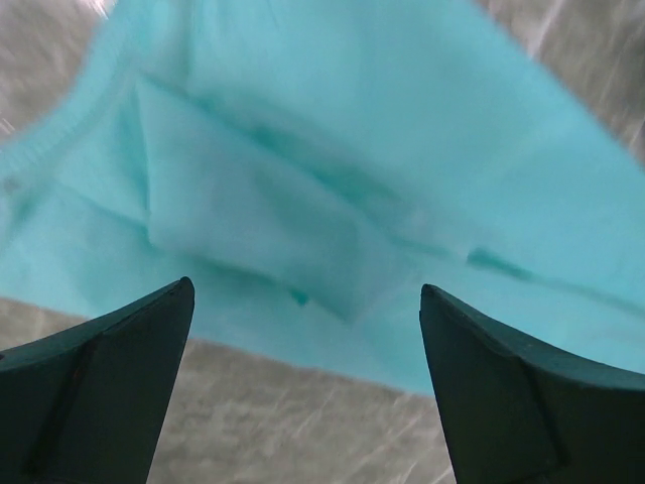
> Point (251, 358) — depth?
About 0.247 metres.
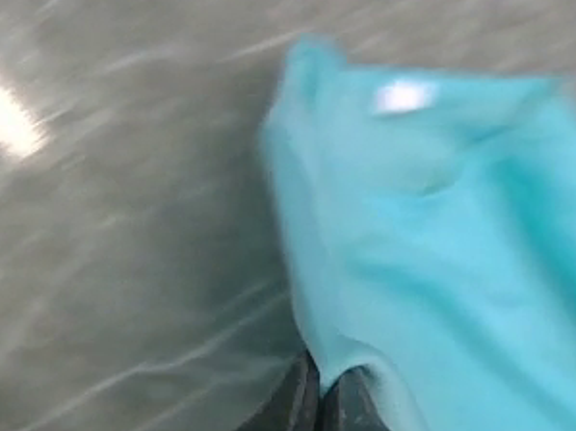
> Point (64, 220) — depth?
About 0.363 metres.
